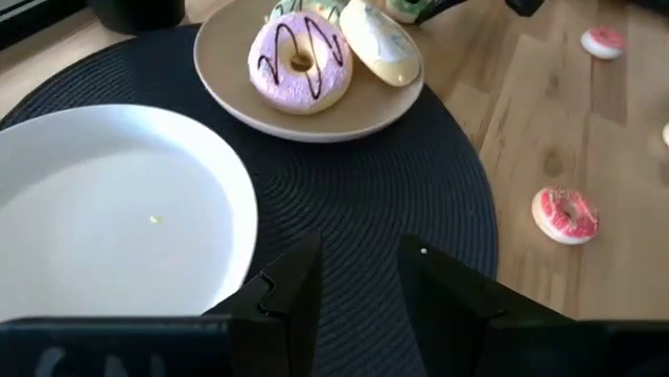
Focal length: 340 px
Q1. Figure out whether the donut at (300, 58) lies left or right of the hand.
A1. Left, no doubt.

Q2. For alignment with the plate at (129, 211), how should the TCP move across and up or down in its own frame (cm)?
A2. It's 15.2 cm to the left and 3.5 cm down in the gripper's frame.

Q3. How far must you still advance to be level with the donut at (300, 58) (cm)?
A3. Estimated 20.4 cm.

